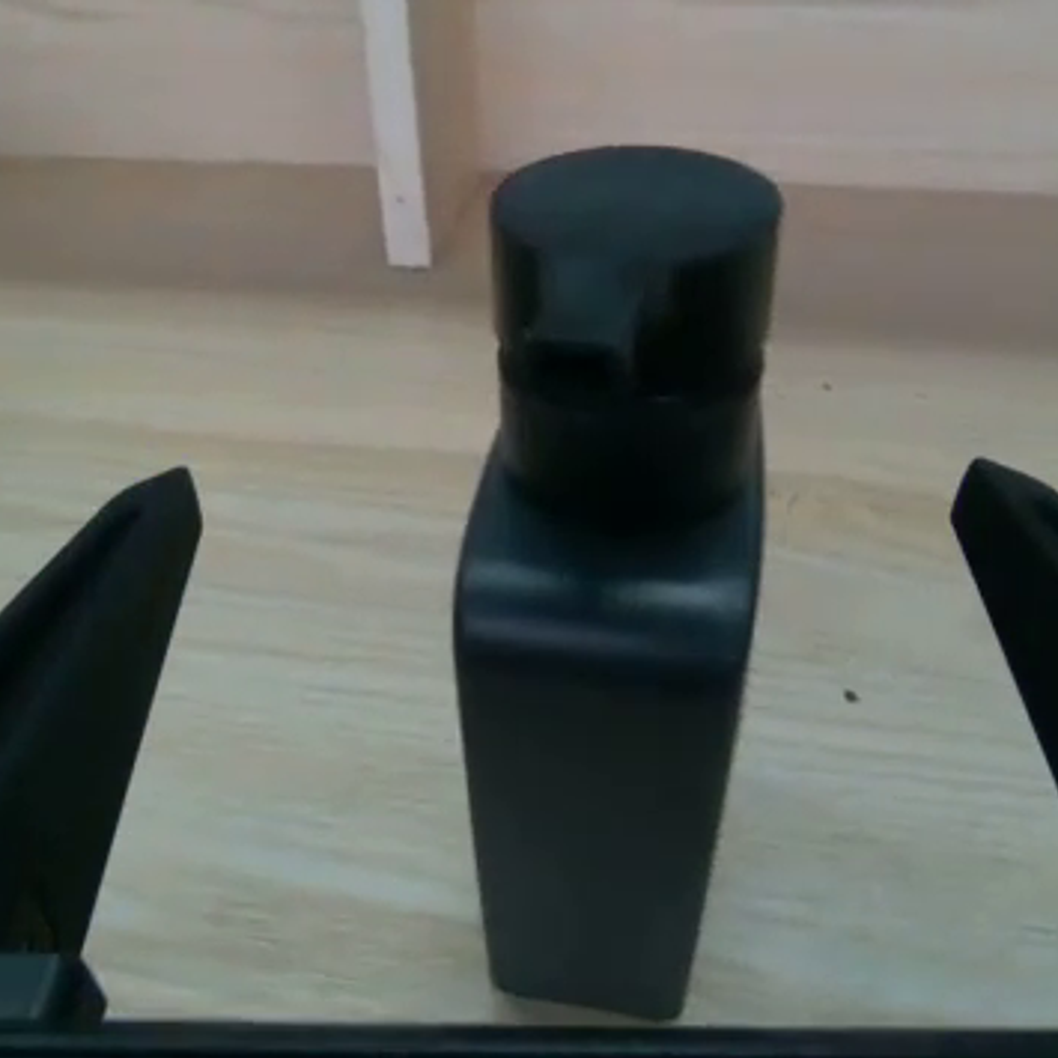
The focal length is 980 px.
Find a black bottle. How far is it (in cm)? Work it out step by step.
Pixel: (612, 540)
Edge pixels: (460, 564), (754, 592)
Apparent span = √((754 - 460)² + (592 - 564)²) = 295 px
Actual span ≈ 3.3 cm
Depth = focal length · actual span / apparent span = 980 · 3.3 / 295 = 11.0 cm
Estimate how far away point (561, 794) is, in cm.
12.5
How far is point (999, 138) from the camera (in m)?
0.41
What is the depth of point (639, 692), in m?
0.11
